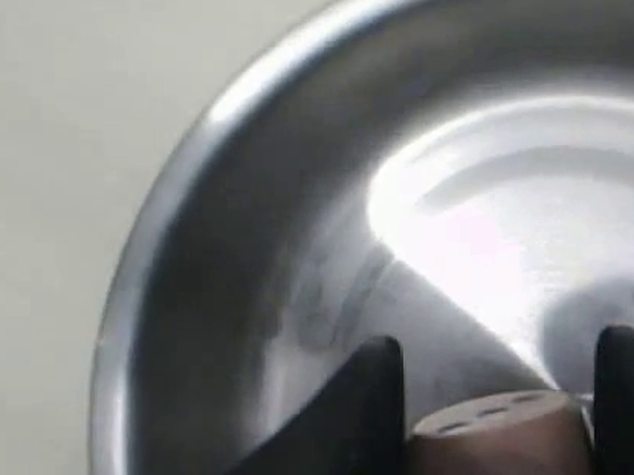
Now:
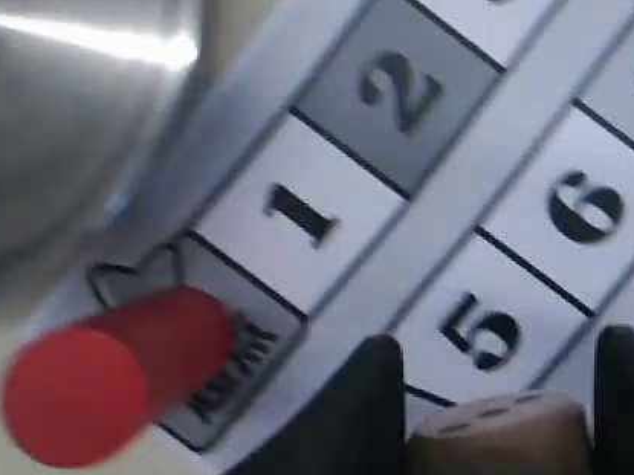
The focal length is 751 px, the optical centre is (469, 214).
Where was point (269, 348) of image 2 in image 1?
out of view
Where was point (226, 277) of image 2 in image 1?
out of view
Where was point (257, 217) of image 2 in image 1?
out of view
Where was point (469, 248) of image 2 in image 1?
out of view
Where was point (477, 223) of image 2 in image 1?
out of view
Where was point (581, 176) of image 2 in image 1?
out of view
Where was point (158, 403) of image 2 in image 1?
out of view
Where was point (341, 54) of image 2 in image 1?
out of view
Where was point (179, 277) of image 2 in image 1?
out of view
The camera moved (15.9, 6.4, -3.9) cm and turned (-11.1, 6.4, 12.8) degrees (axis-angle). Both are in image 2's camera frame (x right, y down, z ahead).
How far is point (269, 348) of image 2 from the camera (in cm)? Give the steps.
In image 1: out of view, so can't triangulate
Estimated depth ≈ 22.6 cm
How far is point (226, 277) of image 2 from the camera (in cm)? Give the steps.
In image 1: out of view, so can't triangulate
Estimated depth ≈ 22.4 cm
